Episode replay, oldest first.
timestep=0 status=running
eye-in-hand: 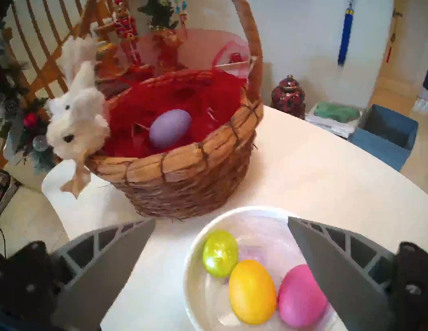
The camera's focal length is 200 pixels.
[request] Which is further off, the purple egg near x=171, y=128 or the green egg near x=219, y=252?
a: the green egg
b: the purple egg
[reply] b
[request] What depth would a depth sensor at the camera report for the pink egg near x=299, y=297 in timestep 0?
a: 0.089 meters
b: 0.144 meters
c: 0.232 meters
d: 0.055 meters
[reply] b
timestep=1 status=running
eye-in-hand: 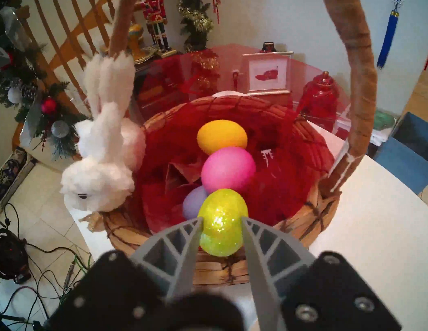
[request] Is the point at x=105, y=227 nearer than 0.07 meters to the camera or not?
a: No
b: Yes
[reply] a
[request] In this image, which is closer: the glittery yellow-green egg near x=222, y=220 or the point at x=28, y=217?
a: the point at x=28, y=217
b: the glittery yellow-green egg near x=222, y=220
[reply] b
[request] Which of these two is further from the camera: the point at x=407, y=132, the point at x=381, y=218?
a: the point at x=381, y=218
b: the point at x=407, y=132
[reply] b
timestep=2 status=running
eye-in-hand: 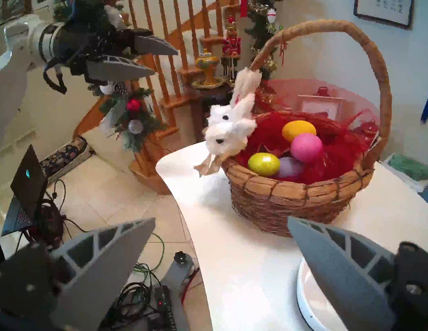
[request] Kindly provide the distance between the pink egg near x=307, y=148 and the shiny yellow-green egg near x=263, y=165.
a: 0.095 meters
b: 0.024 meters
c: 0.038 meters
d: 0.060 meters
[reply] d
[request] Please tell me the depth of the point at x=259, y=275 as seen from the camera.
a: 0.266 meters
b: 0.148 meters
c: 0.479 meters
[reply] a
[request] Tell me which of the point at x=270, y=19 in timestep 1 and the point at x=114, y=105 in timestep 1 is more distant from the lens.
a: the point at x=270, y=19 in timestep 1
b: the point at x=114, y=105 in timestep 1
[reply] a
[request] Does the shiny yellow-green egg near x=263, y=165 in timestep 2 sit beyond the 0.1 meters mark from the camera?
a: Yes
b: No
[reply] a
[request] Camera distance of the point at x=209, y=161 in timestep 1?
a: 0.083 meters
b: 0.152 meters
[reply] b
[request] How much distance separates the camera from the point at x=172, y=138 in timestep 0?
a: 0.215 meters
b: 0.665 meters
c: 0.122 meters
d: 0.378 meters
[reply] a
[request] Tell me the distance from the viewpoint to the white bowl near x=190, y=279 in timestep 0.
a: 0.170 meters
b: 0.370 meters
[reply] a
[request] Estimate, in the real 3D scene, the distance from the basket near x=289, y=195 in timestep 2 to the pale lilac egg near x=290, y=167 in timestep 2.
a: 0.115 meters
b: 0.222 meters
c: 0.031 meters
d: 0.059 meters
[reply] d
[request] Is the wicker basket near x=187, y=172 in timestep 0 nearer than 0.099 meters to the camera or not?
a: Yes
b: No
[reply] b
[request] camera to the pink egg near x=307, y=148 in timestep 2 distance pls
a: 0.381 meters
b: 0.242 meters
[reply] b
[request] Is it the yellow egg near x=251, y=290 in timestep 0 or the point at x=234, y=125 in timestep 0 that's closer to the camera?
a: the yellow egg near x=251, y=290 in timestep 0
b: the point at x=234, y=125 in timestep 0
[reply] a
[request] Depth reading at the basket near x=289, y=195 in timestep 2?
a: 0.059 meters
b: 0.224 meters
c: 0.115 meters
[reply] b
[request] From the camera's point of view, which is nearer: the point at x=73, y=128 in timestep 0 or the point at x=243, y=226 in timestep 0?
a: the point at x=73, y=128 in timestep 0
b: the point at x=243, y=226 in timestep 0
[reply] a
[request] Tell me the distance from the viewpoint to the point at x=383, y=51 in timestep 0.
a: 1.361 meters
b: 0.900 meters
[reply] b
